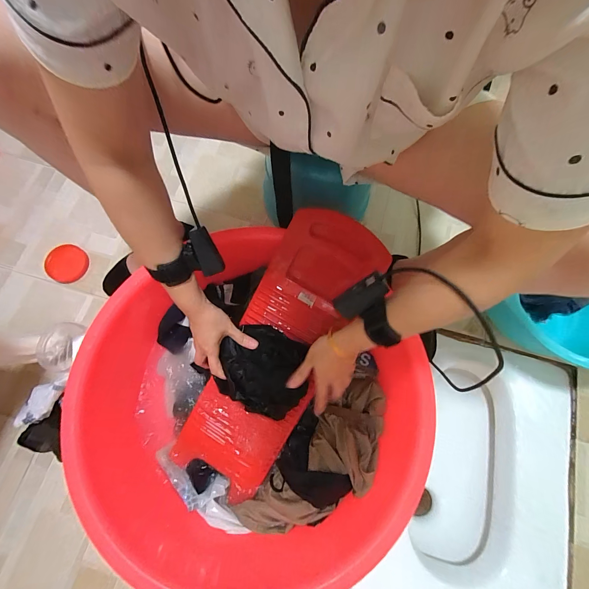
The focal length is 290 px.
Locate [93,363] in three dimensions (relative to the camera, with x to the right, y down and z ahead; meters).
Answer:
(-0.343, 0.119, 0.492)

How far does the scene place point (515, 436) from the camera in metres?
0.64

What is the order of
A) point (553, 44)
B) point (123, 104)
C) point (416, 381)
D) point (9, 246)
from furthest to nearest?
point (9, 246), point (416, 381), point (123, 104), point (553, 44)

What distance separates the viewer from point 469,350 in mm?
737

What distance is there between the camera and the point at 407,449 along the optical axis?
45.9 cm

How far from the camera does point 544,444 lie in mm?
642

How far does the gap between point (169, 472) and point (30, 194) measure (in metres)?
0.80

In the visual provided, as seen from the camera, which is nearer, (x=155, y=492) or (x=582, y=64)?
(x=582, y=64)

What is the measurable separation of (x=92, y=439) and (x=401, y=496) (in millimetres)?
497

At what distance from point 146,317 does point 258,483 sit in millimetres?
393

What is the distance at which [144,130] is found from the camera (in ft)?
1.05

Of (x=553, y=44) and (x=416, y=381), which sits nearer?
(x=553, y=44)

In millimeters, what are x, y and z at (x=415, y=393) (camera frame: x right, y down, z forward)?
(202, 165, 478)

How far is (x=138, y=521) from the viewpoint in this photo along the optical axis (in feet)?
1.54

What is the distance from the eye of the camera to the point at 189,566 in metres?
0.45

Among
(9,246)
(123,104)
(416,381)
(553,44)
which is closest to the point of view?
(553,44)

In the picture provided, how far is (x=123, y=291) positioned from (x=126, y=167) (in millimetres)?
279

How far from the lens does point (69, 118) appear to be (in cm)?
27.0

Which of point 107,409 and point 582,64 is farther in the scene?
point 107,409

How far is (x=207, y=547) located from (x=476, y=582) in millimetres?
529

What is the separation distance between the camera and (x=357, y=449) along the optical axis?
520mm

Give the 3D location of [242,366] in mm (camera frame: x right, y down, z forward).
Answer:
(-87, 119, 479)

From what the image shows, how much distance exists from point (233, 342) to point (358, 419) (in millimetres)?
285
